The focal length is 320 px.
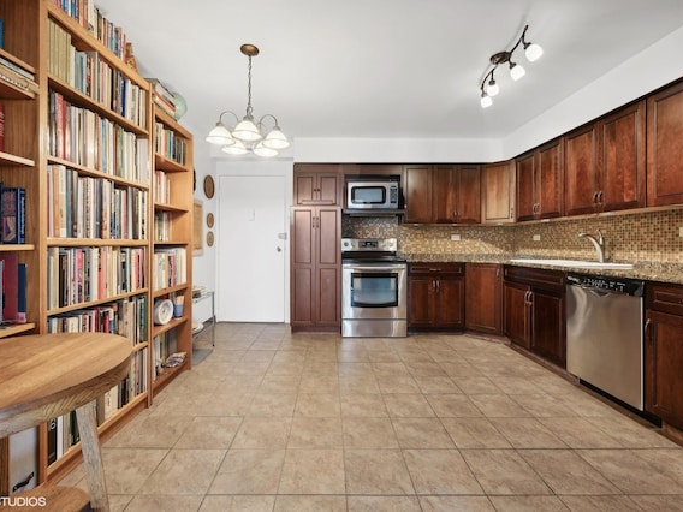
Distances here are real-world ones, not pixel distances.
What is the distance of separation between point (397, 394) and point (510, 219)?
8.62ft

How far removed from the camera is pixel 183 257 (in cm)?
260

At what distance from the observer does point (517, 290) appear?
3342 mm

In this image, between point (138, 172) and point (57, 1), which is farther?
point (138, 172)

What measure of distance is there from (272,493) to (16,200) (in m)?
1.59

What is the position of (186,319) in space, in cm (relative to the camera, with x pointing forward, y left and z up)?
(263, 127, -52)

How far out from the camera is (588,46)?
7.52 feet

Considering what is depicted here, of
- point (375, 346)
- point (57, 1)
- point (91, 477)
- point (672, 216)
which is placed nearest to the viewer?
point (91, 477)

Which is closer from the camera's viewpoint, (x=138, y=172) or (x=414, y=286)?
(x=138, y=172)

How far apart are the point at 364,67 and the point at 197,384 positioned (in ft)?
8.99

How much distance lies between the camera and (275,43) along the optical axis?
7.19 ft

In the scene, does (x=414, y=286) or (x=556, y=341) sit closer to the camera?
(x=556, y=341)

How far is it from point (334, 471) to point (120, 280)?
5.12 feet

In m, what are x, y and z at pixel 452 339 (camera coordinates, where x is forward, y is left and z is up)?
(3.75, -1.26, -0.95)

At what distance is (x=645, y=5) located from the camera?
1.92 metres

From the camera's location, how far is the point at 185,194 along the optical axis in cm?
259

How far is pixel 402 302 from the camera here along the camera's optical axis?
383 centimetres

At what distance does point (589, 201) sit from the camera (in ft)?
9.14

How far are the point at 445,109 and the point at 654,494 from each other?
10.3ft

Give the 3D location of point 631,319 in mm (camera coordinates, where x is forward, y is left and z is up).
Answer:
(2081, -1804, -393)

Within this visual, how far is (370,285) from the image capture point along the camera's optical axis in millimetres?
3831

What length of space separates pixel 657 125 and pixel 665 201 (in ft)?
1.66

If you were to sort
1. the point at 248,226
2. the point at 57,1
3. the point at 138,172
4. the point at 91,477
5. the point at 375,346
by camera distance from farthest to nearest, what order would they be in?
the point at 248,226 > the point at 375,346 > the point at 138,172 > the point at 57,1 > the point at 91,477
